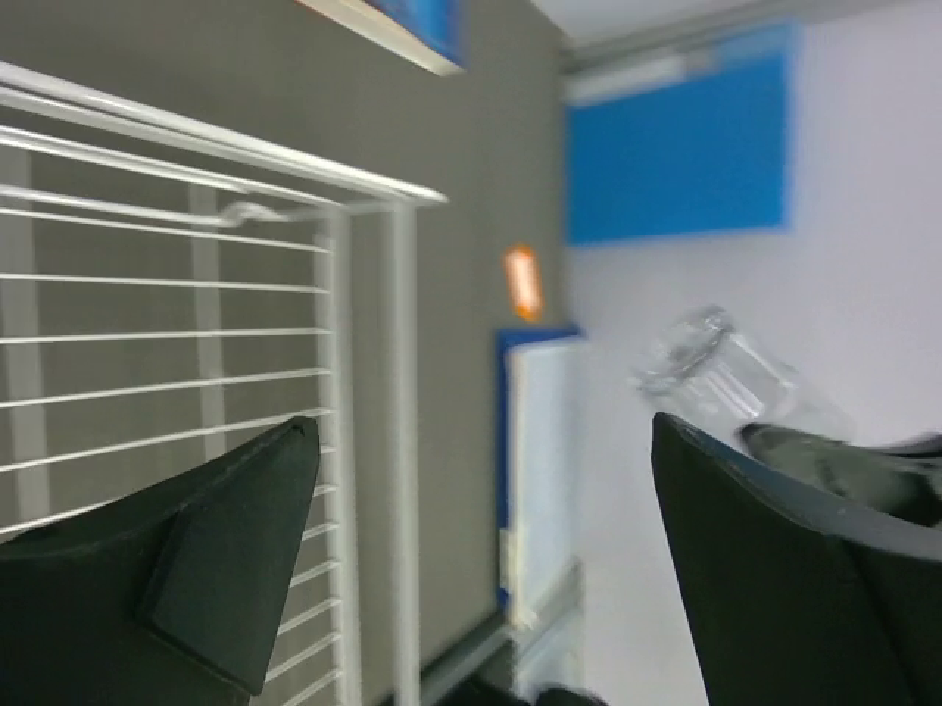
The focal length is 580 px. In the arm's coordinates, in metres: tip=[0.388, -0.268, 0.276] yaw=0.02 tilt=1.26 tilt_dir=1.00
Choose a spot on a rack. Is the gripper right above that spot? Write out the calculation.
Rack: at (237, 344)
Where the gripper would land: (41, 407)
Error right in the image ≈ 0.107 m
Error up in the image ≈ 0.036 m
Image right, in the arm's axes = (cos(yaw), sin(yaw)) = (cos(0.02), sin(0.02)) = (1.000, 0.020)
Image up, in the arm's axes = (-sin(yaw), cos(yaw)) = (-0.020, 1.000)
Move = error right * image right + error up * image up = 0.107 * (1.000, 0.020) + 0.036 * (-0.020, 1.000) = (0.106, 0.038) m
Target = tip + move = (0.388, -0.268) + (0.106, 0.038) = (0.494, -0.230) m
Distance to move = sqrt(0.106^2 + 0.038^2) = 0.113 m
Lined up (within 0.02 m)? 0.113 >= 0.02, so no
